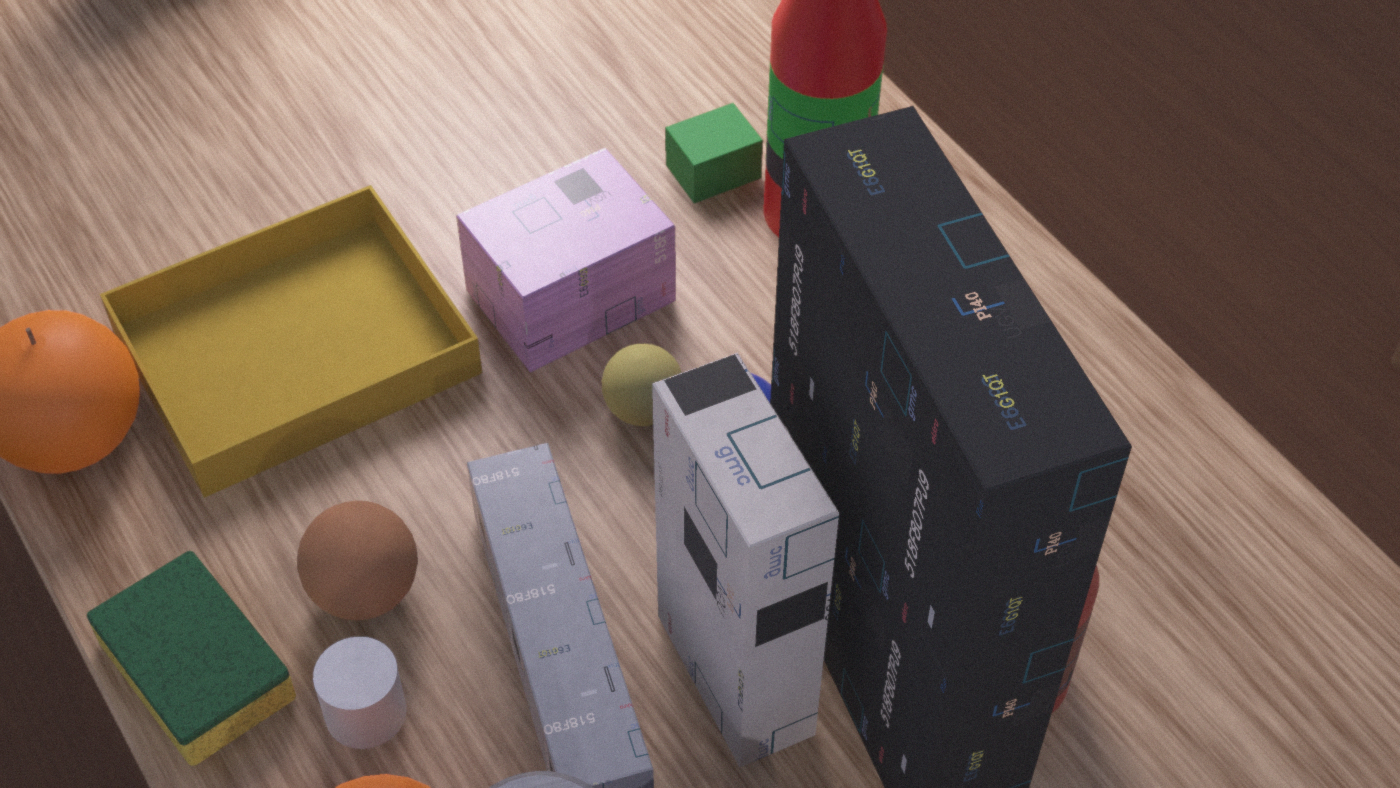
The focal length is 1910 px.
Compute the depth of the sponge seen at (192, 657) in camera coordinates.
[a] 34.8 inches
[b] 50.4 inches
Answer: [a]
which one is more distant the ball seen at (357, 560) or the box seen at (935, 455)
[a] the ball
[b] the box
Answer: [a]
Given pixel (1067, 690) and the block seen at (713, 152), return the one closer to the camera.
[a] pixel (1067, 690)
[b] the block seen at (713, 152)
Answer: [a]
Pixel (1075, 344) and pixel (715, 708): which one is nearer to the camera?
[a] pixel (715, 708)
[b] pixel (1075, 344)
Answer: [a]
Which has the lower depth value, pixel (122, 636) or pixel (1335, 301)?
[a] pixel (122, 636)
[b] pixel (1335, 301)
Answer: [a]
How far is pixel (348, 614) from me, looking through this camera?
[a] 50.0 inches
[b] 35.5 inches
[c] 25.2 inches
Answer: [b]
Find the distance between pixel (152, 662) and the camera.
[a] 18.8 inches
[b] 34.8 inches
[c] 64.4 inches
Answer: [b]
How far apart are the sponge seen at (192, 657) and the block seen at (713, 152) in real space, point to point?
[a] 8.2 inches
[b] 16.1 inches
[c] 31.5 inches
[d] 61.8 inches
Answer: [b]
